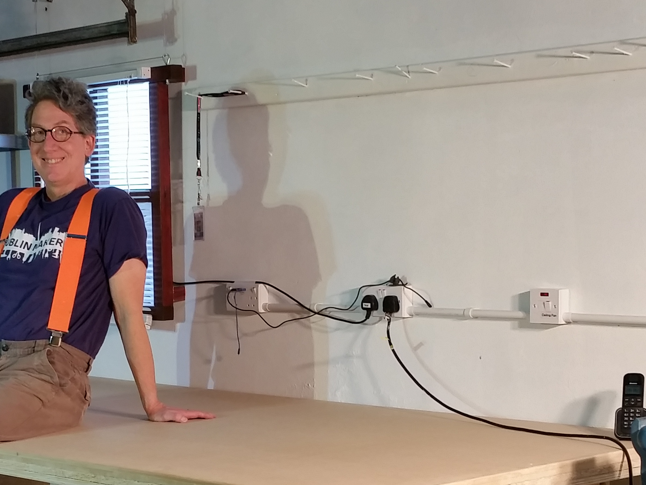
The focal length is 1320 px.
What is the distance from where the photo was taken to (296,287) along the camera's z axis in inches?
160

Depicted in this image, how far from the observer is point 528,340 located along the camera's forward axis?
3.52 m

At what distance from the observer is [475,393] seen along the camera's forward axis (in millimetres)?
3640

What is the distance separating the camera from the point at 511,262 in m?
3.56

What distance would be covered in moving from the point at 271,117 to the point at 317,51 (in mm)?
260

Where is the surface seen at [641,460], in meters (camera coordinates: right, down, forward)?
(0.69, 0.48, 2.93)

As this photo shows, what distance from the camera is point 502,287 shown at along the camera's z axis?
3580 millimetres

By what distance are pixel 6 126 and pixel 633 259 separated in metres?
2.71

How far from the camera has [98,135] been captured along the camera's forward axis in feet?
15.1

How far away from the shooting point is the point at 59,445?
3.02 m

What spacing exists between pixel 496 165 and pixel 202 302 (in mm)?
1206

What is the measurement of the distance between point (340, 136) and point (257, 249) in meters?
0.47

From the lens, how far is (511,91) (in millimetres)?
3572

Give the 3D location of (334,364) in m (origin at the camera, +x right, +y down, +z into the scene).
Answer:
(0.03, 0.37, 3.96)

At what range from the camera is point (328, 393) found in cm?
397

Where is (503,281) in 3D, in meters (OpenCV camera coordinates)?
(0.48, 0.11, 3.58)

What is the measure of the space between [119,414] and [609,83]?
155cm

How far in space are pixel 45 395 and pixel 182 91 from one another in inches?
58.2
